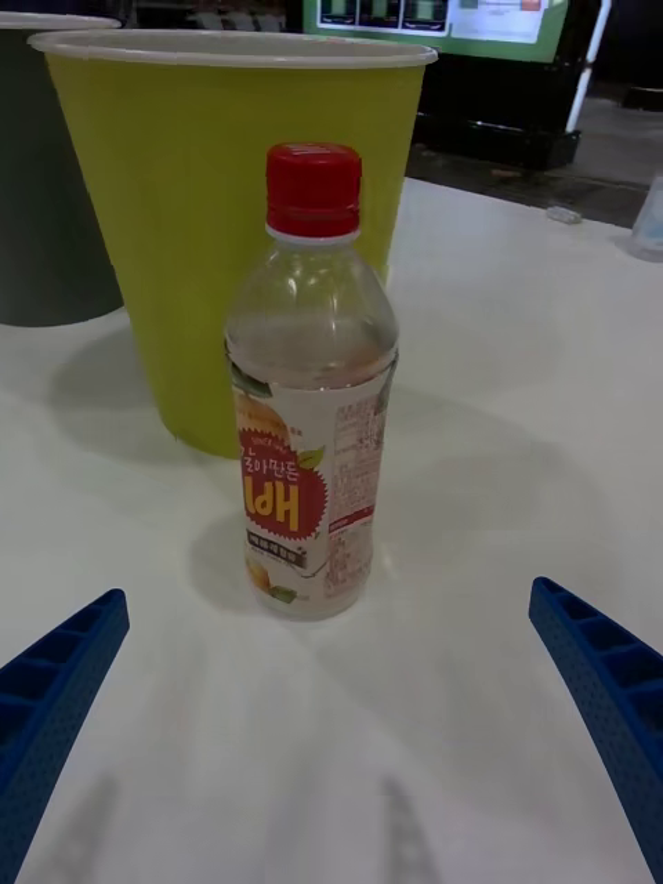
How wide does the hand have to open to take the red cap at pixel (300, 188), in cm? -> 2.9
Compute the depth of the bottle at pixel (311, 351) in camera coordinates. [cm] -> 18.5
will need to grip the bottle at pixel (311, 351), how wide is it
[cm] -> 5.9
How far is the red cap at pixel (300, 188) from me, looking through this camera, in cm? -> 16.5
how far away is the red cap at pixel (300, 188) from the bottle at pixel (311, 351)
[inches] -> 2.0
